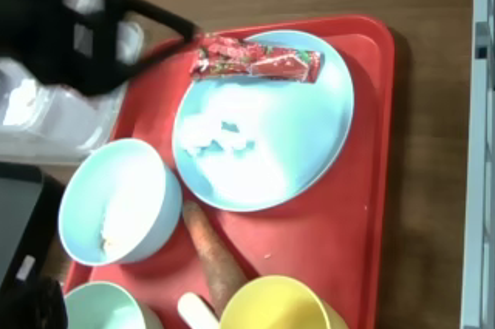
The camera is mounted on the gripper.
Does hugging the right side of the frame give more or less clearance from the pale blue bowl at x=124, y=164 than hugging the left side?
more

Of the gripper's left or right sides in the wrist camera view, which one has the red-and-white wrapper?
left

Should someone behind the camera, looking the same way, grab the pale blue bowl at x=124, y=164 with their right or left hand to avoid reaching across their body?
left

